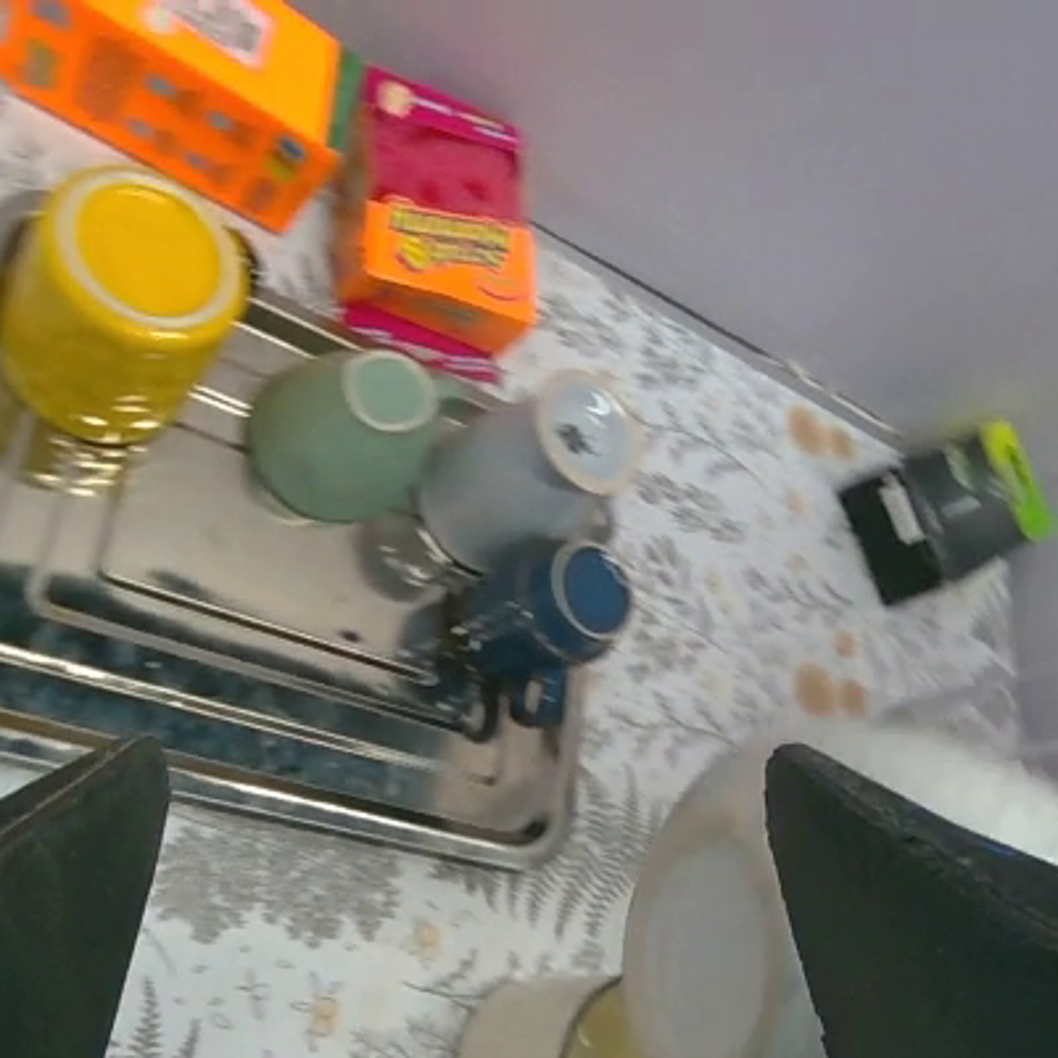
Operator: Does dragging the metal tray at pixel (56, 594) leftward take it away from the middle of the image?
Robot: yes
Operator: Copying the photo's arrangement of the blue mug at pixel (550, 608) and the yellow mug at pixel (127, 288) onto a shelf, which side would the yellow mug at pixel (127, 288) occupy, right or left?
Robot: left
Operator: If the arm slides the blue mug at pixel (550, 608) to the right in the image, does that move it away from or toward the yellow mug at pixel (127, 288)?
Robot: away from
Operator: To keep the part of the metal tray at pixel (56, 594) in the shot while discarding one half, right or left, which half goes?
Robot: right
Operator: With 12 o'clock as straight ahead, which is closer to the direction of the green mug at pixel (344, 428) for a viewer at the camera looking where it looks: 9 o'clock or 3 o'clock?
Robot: 9 o'clock
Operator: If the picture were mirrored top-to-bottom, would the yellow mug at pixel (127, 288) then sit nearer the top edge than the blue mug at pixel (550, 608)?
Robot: no
